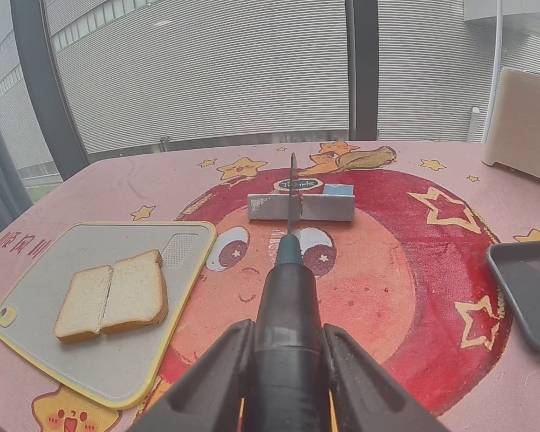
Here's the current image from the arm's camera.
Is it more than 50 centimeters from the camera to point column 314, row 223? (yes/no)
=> no
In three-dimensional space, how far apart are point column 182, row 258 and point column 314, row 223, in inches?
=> roughly 5.5 inches
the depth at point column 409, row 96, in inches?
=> roughly 26.7 inches
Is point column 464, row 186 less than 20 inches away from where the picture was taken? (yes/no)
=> yes
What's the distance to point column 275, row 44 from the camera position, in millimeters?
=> roughly 711 millimeters
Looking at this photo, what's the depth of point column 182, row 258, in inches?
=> roughly 9.3 inches
